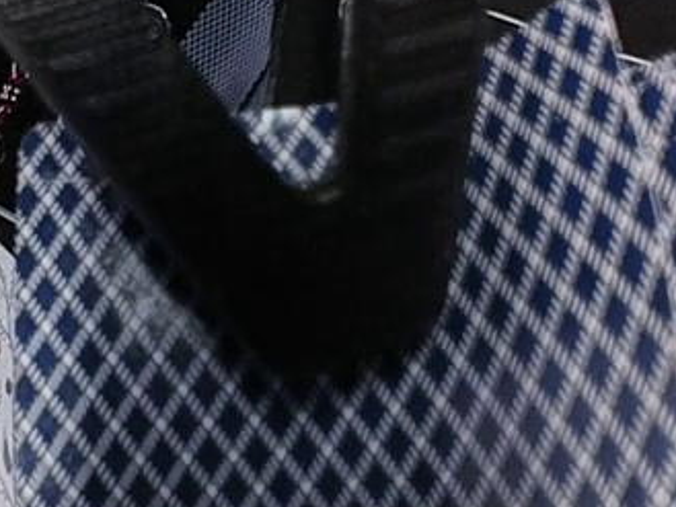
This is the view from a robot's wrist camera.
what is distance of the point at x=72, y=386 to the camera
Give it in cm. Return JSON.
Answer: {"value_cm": 5.7}
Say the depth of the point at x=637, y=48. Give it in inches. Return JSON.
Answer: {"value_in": 9.9}
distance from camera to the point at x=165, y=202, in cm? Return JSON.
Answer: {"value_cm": 5.0}
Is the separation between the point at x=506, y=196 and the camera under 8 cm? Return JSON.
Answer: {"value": true}
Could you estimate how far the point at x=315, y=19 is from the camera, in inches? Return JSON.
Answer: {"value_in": 4.4}
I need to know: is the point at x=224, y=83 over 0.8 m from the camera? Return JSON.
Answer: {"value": false}
